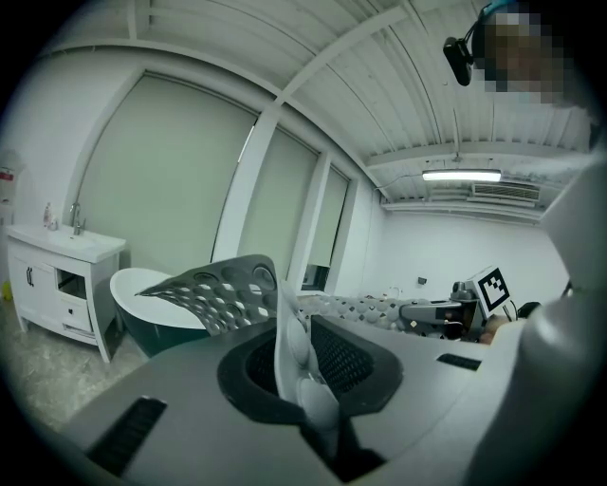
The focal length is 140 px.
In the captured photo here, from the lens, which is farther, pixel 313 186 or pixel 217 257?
pixel 313 186

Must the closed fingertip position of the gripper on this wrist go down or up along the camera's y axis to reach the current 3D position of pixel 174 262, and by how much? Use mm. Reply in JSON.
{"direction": "down", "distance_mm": 123}

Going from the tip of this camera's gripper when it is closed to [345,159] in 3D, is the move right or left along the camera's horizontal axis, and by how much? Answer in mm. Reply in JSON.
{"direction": "right", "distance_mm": 695}

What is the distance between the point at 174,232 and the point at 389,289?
360.4 cm

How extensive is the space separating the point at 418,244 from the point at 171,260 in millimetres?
4029

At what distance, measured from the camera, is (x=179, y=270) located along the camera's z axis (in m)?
1.108

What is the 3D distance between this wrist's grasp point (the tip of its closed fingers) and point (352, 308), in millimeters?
219

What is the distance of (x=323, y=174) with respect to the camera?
1.875 metres

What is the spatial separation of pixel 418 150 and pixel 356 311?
2454mm

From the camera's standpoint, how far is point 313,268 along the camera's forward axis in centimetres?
257.6

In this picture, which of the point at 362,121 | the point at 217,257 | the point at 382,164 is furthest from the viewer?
the point at 382,164

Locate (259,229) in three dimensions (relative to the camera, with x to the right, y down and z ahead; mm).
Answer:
(-506, -168, 1618)

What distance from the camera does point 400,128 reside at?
53.48 inches

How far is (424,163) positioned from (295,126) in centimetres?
208.8

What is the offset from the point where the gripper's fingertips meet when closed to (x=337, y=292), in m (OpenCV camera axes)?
(0.582, 0.797, 2.258)

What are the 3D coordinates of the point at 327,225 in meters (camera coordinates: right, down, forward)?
(0.407, -0.301, 2.330)

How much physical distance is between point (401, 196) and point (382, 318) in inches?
151.19

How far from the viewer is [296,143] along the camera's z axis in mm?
1750

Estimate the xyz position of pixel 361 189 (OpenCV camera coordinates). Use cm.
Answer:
(110.4, -102.1, 248.8)

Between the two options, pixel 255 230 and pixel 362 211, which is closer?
pixel 255 230

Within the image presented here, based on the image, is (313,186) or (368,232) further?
(368,232)

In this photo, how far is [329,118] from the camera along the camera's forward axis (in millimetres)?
1539

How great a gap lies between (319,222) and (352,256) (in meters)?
0.912

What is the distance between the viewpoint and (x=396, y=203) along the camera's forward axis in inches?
108.46

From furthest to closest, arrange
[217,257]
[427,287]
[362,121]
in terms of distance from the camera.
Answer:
[427,287]
[362,121]
[217,257]

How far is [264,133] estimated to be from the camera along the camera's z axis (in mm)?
1332

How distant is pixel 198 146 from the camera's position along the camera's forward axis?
1.054m
